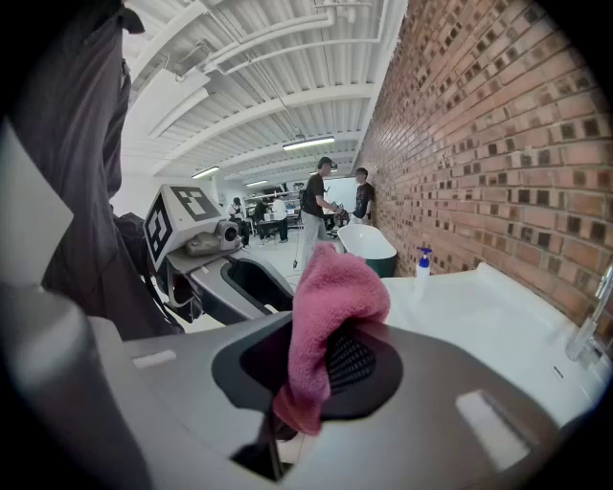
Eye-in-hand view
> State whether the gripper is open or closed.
It's hard to tell, because the cloth hides where the jaws would meet.
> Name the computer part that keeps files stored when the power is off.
The storage drive.
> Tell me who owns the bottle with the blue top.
Can't tell from the photo.
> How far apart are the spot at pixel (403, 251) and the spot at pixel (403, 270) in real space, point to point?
Around 20cm
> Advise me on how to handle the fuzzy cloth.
Pinch a fold of it firmly and lift it slowly so it doesn't snag on the gripper.
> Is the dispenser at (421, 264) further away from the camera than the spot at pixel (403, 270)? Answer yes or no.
No
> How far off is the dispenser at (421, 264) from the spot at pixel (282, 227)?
Around 450cm
